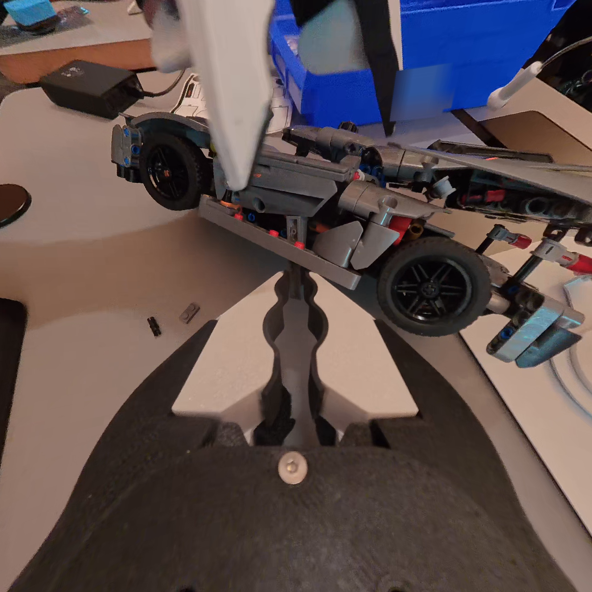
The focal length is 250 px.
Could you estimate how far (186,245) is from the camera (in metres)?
0.23

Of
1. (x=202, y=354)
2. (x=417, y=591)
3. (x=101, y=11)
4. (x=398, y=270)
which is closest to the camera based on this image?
(x=417, y=591)

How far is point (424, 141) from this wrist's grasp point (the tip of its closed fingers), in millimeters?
282

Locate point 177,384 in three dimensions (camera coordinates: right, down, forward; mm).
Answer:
(-33, 25, 70)

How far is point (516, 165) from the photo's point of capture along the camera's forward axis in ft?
0.33

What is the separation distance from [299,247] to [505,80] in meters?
0.40

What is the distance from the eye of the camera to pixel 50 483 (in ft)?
0.50

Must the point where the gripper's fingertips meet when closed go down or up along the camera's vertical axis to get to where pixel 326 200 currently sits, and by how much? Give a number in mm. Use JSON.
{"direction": "up", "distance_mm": 31}

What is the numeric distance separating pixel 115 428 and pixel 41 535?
0.541 ft

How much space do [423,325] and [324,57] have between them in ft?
0.56

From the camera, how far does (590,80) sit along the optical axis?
1231mm

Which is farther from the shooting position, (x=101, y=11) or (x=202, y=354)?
(x=101, y=11)

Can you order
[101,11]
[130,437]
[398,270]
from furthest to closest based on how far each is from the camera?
[101,11] > [398,270] > [130,437]

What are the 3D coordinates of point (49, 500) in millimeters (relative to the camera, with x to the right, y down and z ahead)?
(-146, 121, 147)

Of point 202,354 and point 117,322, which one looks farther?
point 117,322

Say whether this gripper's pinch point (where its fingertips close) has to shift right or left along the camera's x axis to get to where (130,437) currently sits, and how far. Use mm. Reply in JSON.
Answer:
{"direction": "left", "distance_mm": 39}

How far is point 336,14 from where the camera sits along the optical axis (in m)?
0.14

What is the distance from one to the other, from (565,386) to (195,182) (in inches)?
10.91

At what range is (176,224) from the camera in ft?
0.81

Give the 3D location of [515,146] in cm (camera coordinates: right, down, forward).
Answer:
(26.8, -18.2, 30.2)

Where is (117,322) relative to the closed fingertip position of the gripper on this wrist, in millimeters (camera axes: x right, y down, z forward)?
(-144, 36, 46)

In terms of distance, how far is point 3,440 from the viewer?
0.528 ft

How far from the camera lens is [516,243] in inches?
5.07

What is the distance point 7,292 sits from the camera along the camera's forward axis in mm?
211

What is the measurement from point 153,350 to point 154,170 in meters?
0.13

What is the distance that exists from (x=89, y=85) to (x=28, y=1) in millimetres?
210
